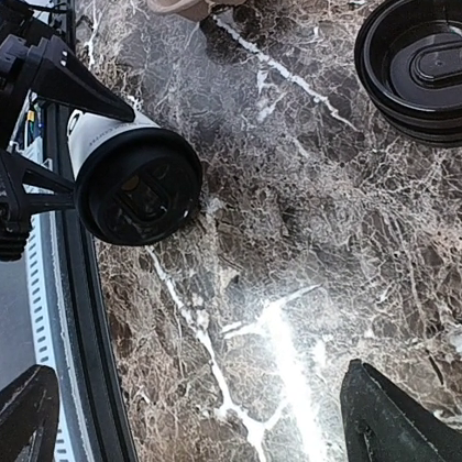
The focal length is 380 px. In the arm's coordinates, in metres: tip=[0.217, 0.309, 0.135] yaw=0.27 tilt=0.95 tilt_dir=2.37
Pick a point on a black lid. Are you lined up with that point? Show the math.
Black lid: pixel (437, 50)
Going straight down, the gripper lands at: (331, 352)
Gap right in the picture ~ 0.090 m
Gap up in the picture ~ 0.146 m
Picture right, in the arm's axes = (cos(yaw), sin(yaw)) = (cos(0.27), sin(0.27)) = (0.964, 0.267)
Picture up, in the arm's axes = (-sin(yaw), cos(yaw)) = (-0.267, 0.964)
Move = gap right * picture right + gap up * picture up = 0.090 * (0.964, 0.267) + 0.146 * (-0.267, 0.964) = (0.048, 0.165) m
Target = tip + move = (0.217, 0.309) + (0.048, 0.165) = (0.265, 0.474) m
Length of the move = sqrt(0.048**2 + 0.165**2) = 0.172 m
Lined up (within 0.02 m)? 0.172 >= 0.02, so no
